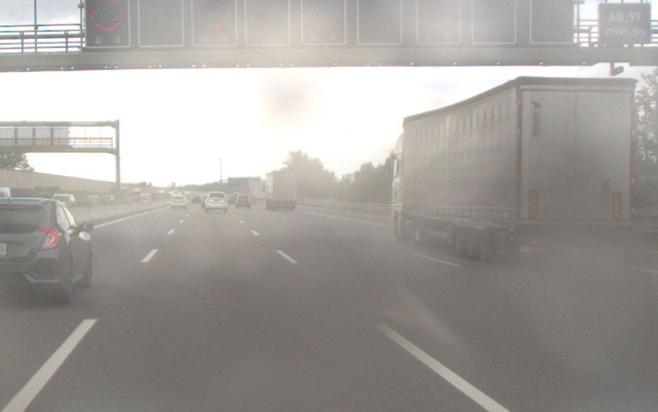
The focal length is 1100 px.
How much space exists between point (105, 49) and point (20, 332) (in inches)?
958

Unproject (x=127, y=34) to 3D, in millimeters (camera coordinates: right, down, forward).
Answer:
(-6541, -5302, 35286)

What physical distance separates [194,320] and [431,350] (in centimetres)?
348

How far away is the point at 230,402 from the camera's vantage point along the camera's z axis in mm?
8194

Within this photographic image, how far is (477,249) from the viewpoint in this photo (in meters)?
28.0

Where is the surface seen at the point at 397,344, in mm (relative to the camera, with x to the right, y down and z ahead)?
(715, 1392, 11738)

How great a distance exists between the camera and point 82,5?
35.3 meters

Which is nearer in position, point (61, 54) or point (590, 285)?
point (590, 285)

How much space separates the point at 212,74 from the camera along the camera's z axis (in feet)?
119

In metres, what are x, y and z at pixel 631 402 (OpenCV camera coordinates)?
(2.30, 1.42, 8.66)

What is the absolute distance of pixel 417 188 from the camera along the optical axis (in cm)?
3525

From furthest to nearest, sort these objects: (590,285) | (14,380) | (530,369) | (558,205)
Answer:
(558,205) > (590,285) > (530,369) > (14,380)

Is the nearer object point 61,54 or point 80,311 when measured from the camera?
point 80,311

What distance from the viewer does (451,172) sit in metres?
30.8

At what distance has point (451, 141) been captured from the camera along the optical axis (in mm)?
31124

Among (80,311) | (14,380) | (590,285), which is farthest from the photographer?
(590,285)

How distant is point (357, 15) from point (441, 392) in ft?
92.6

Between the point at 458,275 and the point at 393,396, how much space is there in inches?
550

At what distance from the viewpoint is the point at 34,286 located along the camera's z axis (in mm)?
12712

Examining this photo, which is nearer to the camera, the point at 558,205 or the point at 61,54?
the point at 558,205

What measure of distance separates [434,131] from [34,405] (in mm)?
25884

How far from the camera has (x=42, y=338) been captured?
1258cm

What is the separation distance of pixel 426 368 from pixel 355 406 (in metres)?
2.09
